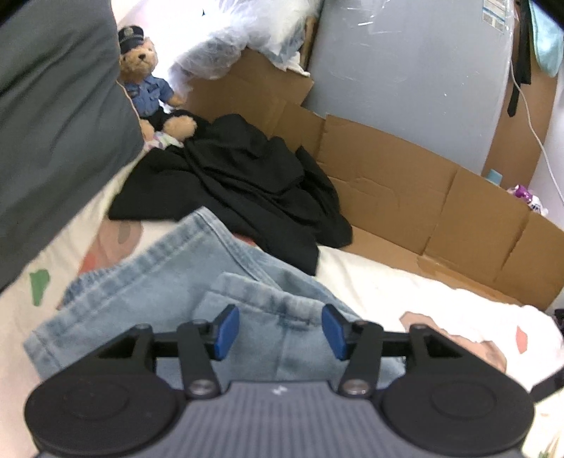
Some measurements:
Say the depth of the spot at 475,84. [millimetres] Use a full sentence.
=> The distance from the camera to the spot at 475,84 is 376 mm.
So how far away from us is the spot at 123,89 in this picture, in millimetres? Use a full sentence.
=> The camera is separated from the spot at 123,89 by 307 mm.
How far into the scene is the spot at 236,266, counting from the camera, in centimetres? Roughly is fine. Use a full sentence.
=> The camera is separated from the spot at 236,266 by 23 cm.
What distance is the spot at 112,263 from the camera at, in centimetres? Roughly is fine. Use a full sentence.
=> Seen from the camera, the spot at 112,263 lies at a depth of 26 cm.
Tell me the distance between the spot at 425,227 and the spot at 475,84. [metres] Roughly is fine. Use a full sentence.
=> The straight-line distance between the spot at 425,227 and the spot at 475,84 is 0.36 m.
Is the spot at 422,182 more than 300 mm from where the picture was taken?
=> yes
